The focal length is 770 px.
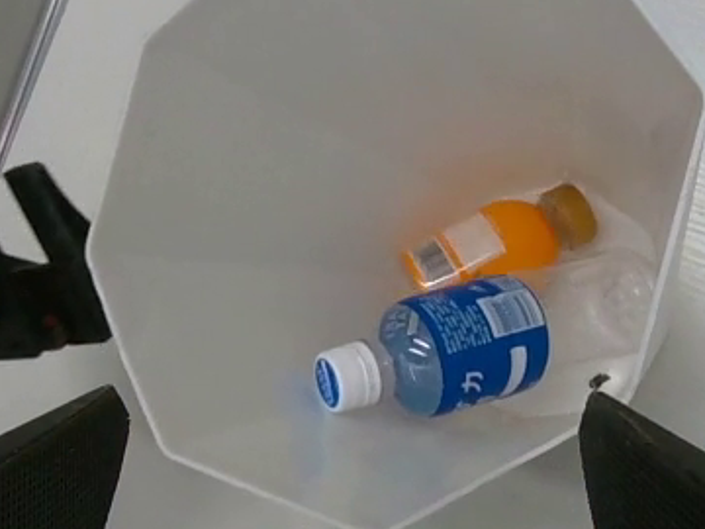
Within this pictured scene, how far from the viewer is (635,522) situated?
0.11m

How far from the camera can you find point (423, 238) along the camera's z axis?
19.36 inches

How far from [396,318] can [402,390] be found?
0.04 m

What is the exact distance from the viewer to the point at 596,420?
134 millimetres

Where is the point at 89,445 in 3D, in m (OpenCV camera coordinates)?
(-0.045, 0.031, 0.132)

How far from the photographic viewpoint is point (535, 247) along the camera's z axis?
45.5 centimetres

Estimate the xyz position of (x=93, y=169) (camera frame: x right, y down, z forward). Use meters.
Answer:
(-0.233, -0.085, 0.705)

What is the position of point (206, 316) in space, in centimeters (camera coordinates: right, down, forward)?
(-6.2, 2.3, 33.2)

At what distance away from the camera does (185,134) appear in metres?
0.32

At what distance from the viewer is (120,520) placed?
24.80 inches

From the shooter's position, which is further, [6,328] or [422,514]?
[6,328]

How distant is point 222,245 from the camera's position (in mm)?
350

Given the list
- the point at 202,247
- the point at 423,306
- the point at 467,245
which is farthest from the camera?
the point at 467,245

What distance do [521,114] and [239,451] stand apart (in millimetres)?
220

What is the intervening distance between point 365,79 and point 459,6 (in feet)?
0.21

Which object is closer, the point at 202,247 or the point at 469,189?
the point at 202,247

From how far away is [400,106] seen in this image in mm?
382

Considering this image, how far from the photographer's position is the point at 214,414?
304mm

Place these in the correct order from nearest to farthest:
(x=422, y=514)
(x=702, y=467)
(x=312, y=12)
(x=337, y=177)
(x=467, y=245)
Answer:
1. (x=702, y=467)
2. (x=422, y=514)
3. (x=312, y=12)
4. (x=337, y=177)
5. (x=467, y=245)

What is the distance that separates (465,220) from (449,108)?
0.10 meters

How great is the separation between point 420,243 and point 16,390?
43.2cm

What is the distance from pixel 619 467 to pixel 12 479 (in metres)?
0.09

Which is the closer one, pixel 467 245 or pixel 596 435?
pixel 596 435
